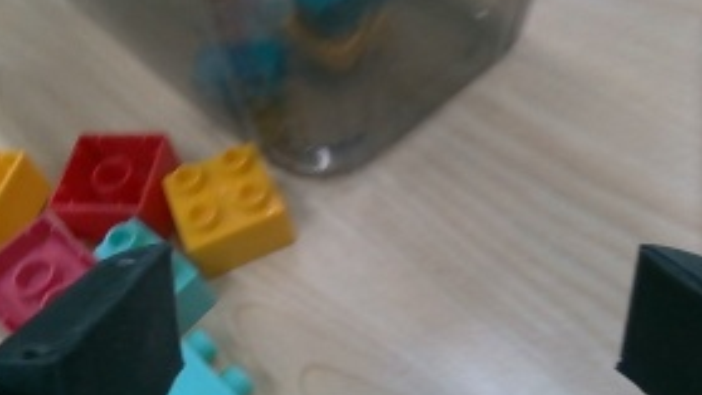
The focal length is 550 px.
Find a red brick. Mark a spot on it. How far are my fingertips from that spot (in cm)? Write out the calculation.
Where the fingertips would meet: at (399, 268), depth ≈ 11.2 cm
Red brick: at (114, 179), depth ≈ 18.0 cm
Forward = object depth − fingertip depth = 18.0 − 11.2 = 6.8 cm
Right of the fingertips ≈ -8.8 cm
Down from the fingertips ≈ -2.5 cm
Distance = √(forward² + right² + down²) = √(6.8² + (-8.8)² + (-2.5)²) = 11.4 cm
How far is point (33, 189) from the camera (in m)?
0.188
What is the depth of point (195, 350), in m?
0.147
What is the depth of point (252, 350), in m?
0.161
